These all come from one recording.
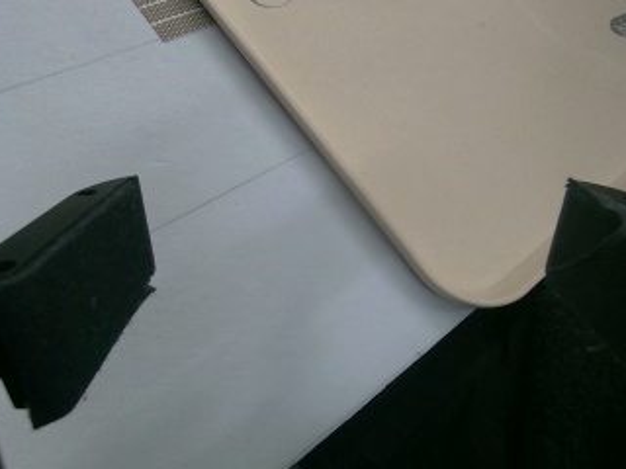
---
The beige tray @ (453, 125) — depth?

231 millimeters

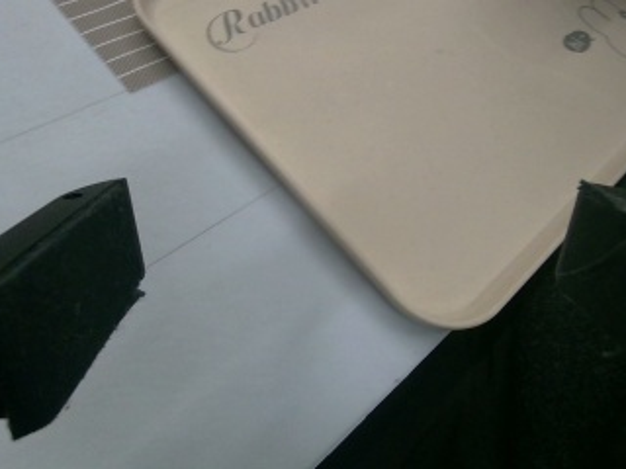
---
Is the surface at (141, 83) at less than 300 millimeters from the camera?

Yes

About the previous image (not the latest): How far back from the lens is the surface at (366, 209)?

201 millimeters

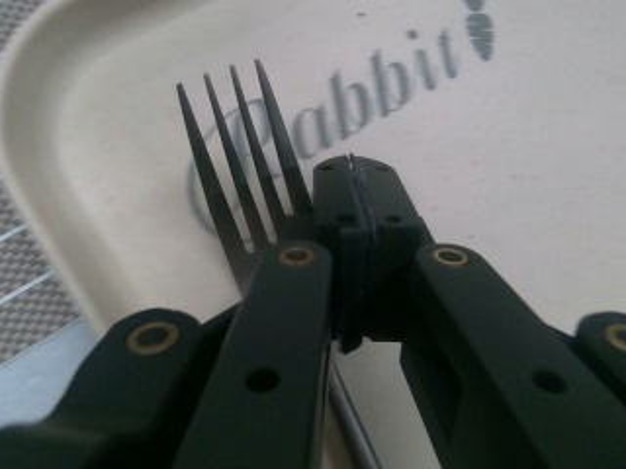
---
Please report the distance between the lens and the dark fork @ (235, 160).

105 millimeters

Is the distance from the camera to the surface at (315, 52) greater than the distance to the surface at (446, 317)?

Yes

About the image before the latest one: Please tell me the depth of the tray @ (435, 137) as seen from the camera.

244 millimeters

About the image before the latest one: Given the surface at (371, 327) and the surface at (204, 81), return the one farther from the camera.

The surface at (204, 81)

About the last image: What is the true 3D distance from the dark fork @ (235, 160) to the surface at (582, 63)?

108 millimeters

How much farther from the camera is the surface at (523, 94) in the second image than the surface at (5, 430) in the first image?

134 millimeters

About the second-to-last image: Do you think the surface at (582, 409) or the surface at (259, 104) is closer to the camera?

The surface at (582, 409)

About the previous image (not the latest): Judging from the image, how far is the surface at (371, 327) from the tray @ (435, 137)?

121 millimeters

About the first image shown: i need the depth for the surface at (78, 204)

77 millimeters

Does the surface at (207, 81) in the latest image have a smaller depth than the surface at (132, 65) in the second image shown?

Yes

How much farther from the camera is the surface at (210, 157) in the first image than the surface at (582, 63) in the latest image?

71 millimeters

